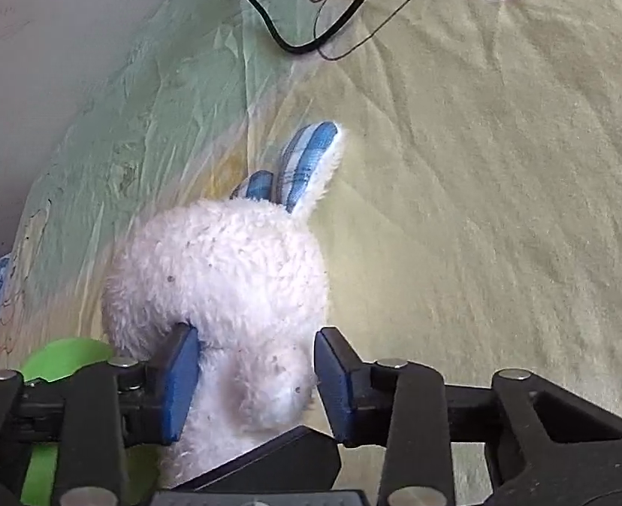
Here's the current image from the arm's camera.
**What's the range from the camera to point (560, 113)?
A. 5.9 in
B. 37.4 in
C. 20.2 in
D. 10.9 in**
A

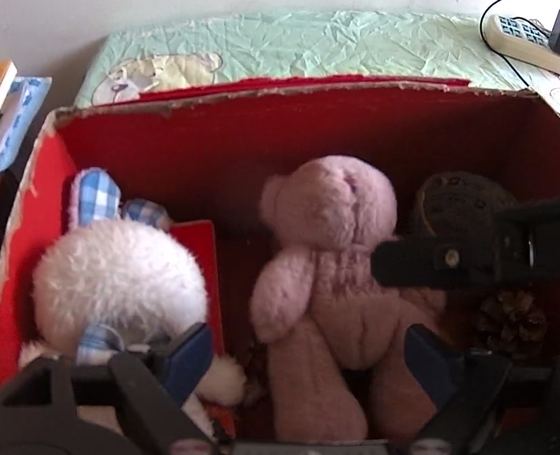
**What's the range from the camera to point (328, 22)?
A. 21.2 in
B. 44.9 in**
A

